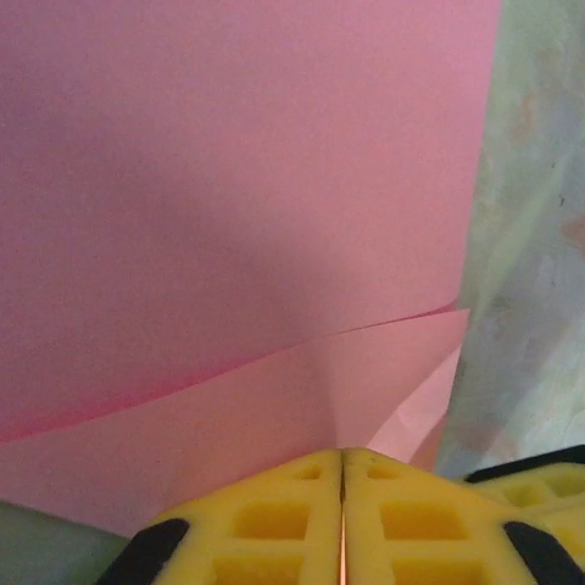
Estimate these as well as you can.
Lateral offset, tool tip to the pink paper at 109,472 (inches)? Tell me briefly.

Looks like 1.2 inches to the left.

I'd like the distance from the camera to the pink paper at 109,472. (in inches) Tell me briefly.

2.4 inches.

